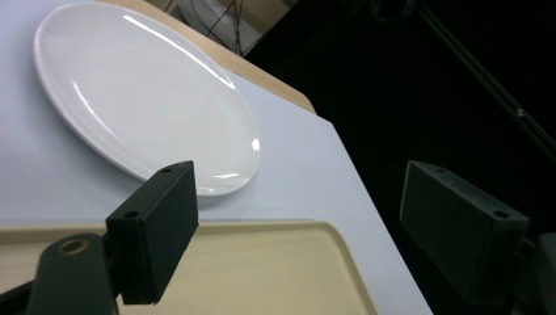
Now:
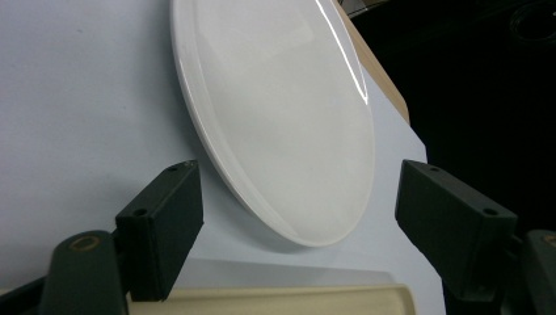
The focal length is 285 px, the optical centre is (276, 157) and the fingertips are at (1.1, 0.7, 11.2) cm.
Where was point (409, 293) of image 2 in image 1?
[333, 227]
